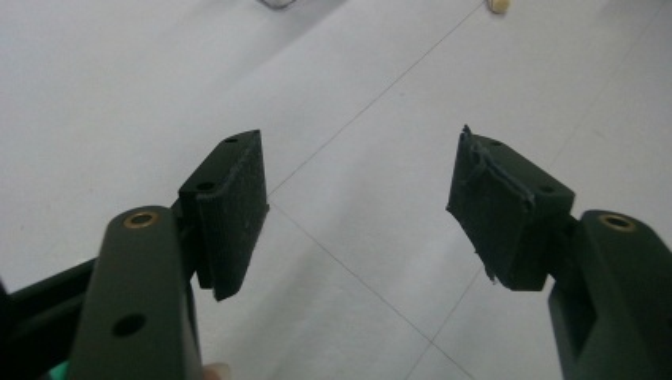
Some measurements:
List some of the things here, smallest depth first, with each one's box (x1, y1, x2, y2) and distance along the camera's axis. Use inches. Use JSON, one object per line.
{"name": "metal object", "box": [0, 131, 268, 380], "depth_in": 2.4}
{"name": "metal object", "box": [447, 127, 672, 380], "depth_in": 2.5}

